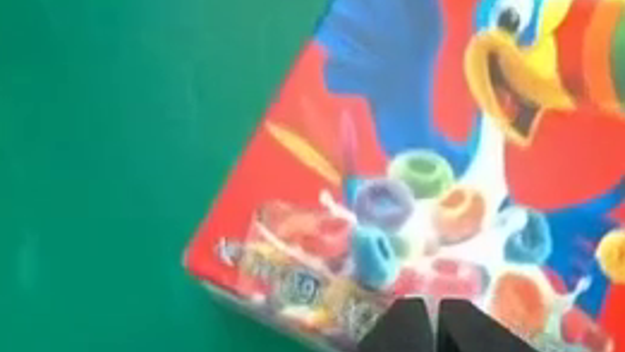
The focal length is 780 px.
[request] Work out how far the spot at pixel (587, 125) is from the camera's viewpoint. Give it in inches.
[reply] 4.9 inches
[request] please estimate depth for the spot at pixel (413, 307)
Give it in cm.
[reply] 10.1 centimeters
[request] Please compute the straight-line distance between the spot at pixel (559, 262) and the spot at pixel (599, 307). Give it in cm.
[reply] 0.9 centimeters
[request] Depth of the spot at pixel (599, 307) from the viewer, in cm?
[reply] 11.8 centimeters
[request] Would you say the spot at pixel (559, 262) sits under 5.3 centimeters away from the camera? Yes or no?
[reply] no
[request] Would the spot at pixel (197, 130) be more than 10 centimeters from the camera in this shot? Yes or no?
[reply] yes
